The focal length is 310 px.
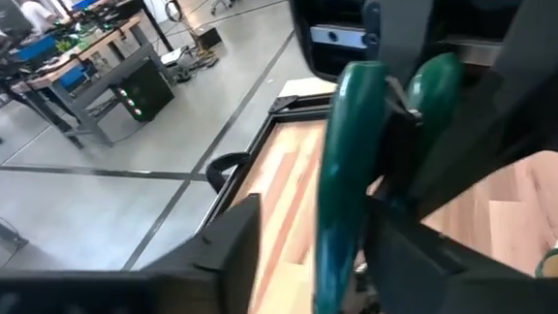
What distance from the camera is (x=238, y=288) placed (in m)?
0.08

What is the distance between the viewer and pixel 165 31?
498.0 centimetres

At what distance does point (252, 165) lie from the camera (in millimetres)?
667

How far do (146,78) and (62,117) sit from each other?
1.22 meters

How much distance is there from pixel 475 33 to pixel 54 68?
3.99 meters

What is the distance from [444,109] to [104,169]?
139.16 inches

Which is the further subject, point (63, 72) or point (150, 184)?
point (63, 72)

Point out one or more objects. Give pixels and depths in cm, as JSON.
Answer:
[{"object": "green-handled pruner", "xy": [342, 166], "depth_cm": 9.1}]

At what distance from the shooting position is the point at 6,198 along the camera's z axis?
136.89 inches

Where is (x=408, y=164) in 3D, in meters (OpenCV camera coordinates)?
(0.041, 0.002, 0.099)

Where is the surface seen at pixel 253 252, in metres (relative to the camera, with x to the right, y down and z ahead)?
(-0.008, 0.030, 0.097)

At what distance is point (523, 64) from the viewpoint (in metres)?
0.09

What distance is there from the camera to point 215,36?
15.866 ft

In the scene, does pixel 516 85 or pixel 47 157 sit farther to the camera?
pixel 47 157

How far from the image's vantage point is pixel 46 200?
308.4cm

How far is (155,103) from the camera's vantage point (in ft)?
12.47

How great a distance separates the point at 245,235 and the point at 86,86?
4.14 meters

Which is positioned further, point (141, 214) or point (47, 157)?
point (47, 157)
